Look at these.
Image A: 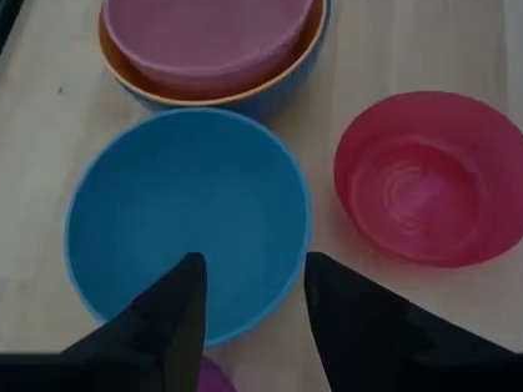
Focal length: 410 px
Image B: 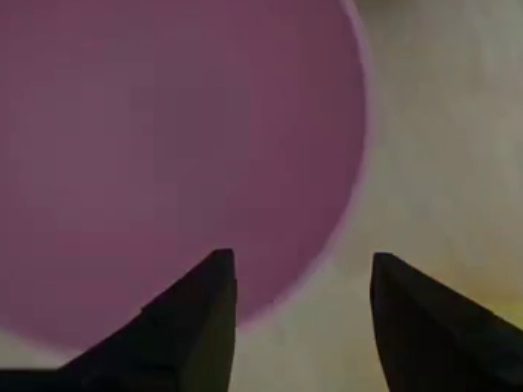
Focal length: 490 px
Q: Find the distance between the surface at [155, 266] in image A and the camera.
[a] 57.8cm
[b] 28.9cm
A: b
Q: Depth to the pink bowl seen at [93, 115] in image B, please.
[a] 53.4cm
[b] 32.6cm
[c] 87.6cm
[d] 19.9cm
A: d
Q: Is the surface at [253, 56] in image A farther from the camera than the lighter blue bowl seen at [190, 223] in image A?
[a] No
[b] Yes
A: a
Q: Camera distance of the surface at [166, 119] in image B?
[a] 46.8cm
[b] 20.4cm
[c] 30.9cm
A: b
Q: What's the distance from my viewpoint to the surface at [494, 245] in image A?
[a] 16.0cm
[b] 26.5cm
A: b
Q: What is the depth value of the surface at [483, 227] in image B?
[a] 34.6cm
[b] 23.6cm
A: b
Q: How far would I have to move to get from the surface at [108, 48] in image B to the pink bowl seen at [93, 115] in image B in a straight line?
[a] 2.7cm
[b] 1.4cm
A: a
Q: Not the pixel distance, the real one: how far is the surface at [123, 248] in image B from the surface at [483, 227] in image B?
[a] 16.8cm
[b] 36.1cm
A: a
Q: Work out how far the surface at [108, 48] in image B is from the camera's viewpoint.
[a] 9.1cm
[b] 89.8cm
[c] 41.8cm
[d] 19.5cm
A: d
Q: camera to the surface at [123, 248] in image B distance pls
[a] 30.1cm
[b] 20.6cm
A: b
